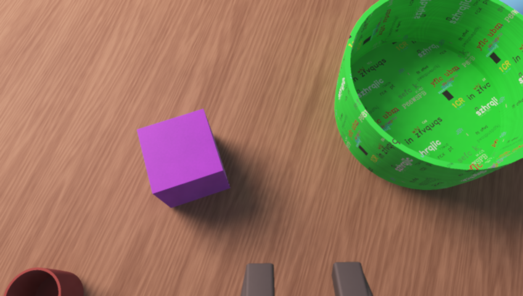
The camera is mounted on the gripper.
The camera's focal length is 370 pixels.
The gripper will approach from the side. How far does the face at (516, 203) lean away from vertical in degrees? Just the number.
90
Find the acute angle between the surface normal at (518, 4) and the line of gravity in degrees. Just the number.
6
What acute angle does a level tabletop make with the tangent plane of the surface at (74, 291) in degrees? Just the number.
87
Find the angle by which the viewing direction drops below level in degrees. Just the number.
70
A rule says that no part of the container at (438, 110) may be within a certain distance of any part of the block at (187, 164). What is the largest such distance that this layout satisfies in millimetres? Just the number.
79
